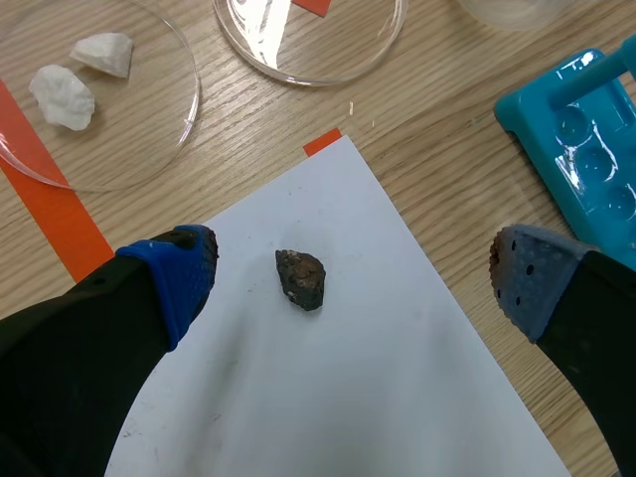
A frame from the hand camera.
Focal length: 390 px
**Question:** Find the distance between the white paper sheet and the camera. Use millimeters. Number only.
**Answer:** 180

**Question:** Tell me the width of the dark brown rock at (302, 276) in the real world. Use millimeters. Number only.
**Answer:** 17

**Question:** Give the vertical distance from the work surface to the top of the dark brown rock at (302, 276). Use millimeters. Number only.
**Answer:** 21

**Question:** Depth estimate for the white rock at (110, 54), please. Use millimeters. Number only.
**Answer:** 166

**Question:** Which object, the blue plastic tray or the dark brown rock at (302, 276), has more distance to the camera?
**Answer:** blue plastic tray

